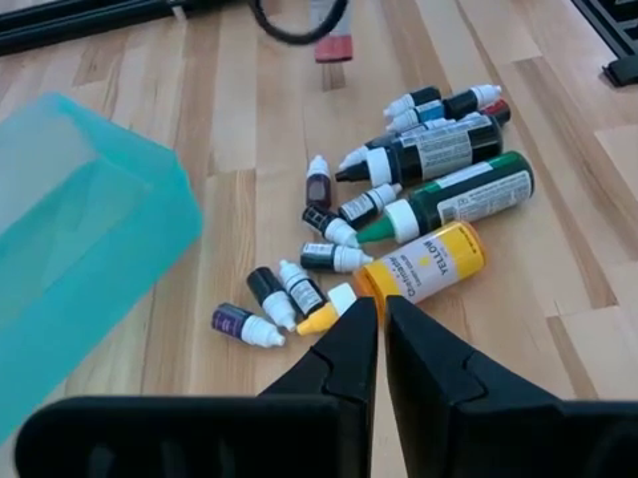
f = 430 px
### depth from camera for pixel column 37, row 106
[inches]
14.5

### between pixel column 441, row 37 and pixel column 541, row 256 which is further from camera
pixel column 441, row 37

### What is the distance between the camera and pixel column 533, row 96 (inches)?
13.7

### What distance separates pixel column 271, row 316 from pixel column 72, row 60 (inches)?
18.1

